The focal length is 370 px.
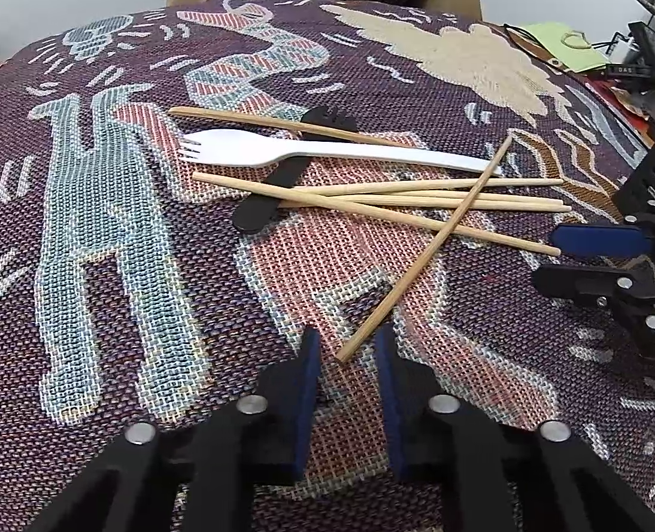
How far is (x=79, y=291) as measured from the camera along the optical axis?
0.123 m

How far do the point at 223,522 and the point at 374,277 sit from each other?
11.4 centimetres

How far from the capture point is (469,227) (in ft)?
0.566

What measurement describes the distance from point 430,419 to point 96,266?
134 mm

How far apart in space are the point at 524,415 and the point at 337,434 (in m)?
0.076

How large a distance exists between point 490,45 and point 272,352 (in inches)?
17.04

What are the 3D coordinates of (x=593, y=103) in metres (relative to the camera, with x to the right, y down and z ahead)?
(0.326, -0.195, 0.332)

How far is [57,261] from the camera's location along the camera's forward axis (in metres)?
0.127

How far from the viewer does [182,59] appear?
0.231m

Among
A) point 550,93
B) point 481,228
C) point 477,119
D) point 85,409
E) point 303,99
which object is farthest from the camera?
point 550,93

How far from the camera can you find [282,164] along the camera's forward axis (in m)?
0.168

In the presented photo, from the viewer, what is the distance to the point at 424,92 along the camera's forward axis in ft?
0.813

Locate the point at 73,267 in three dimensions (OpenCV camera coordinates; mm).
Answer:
(-106, 2, 127)

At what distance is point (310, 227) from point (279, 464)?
0.360 ft

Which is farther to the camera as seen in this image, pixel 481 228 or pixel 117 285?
pixel 481 228

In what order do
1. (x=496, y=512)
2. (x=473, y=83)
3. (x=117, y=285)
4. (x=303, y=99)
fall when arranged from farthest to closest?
1. (x=473, y=83)
2. (x=303, y=99)
3. (x=117, y=285)
4. (x=496, y=512)

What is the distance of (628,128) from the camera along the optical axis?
312 millimetres

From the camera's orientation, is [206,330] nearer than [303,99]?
Yes

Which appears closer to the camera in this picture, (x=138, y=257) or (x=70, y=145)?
(x=138, y=257)

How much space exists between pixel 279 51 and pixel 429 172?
16.2 cm

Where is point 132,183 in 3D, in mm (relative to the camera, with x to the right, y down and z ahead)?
(-94, -38, 157)

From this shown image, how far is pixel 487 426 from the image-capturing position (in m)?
0.068

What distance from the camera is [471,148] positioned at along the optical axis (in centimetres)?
21.5
